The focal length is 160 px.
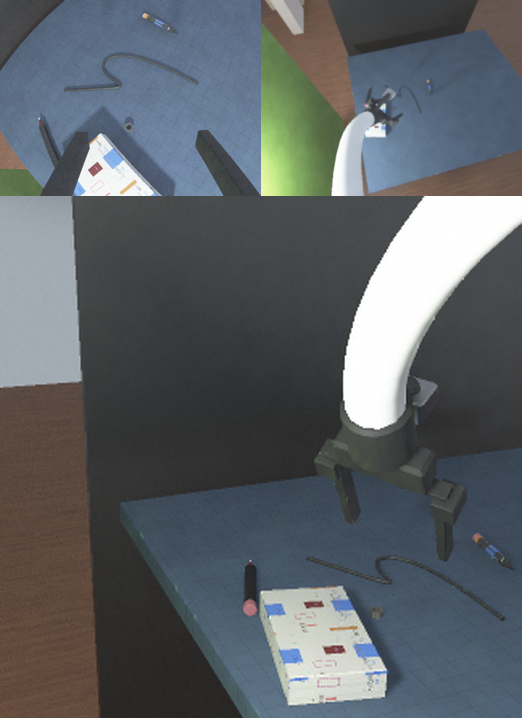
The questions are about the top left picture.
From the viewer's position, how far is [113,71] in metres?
0.281

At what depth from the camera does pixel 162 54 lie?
0.282 m

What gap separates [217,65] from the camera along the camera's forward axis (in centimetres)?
25.9

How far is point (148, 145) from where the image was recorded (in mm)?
228

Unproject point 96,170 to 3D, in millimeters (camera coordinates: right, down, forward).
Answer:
(-47, 97, 196)

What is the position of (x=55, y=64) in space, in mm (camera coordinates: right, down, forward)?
(-161, -72, 310)

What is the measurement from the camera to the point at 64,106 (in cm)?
27.0

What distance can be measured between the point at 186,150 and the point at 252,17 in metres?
0.384

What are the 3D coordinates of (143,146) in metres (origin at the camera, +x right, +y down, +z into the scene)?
(0.019, 0.072, 0.229)

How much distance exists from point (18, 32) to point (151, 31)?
50.0 cm

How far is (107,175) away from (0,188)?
1.729 ft

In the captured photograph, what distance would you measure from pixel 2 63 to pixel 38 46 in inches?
11.17

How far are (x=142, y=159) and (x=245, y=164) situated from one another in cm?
16.7

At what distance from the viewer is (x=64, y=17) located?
1.210 ft

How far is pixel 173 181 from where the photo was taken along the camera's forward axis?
20.4 centimetres

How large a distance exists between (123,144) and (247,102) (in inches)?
8.74

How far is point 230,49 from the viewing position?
268 mm

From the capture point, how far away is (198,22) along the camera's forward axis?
0.990 feet

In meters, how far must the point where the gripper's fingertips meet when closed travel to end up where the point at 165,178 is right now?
0.127
